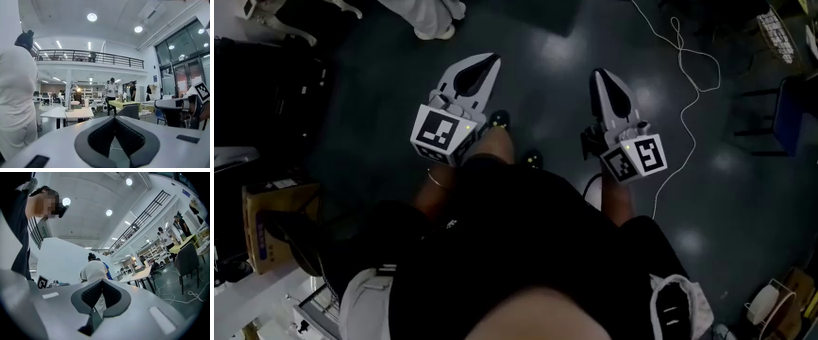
Operator: Would you say the white bench at <65, 114> sits under 71 cm away from the camera?
Robot: No
Operator: Along the viewing direction, how far away is the spot at pixel <61, 84>?
Robot: Approximately 721 cm
Operator: What depth would a depth sensor at the camera report for the spot at pixel <174, 68>?
Robot: Approximately 285 cm
Operator: camera to the spot at pixel <137, 45> longer than camera to the spot at pixel <144, 26>?
Robot: Yes
Operator: How far into the scene is the spot at pixel <148, 23>, counting from the camera?
Robot: Approximately 297 cm
Operator: Depth of the spot at pixel <66, 31> from the viewer?
Robot: Approximately 395 cm
Operator: the depth at the spot at pixel <167, 68>?
Robot: Approximately 329 cm
